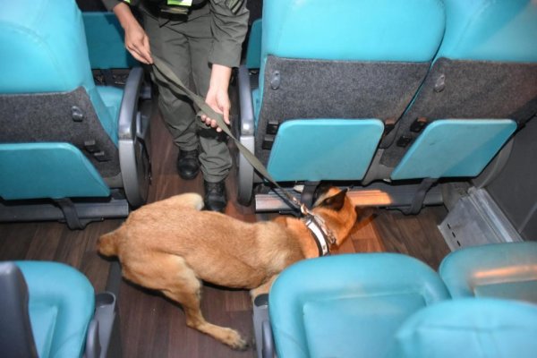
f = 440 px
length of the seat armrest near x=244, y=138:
0.47 m.
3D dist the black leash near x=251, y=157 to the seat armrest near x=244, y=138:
0.08 m.
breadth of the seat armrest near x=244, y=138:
0.05 m.
